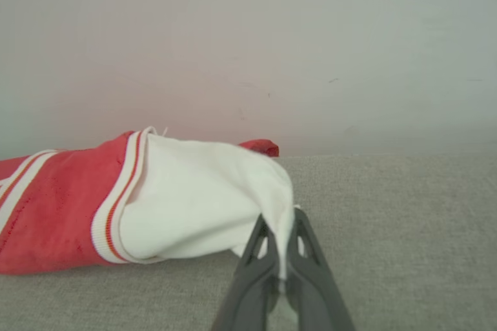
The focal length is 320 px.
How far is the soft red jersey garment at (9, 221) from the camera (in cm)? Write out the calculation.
Real size ≈ 6.8 cm
Edges: (2, 160), (15, 273)
Size in the image = sqrt((15 - 2)^2 + (273 - 160)^2) = 114 px
Depth = focal length * real size / size in the image = 320 * 6.8 / 114 = 19.1 cm
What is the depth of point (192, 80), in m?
0.336
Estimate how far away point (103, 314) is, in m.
0.163
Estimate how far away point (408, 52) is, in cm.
29.8
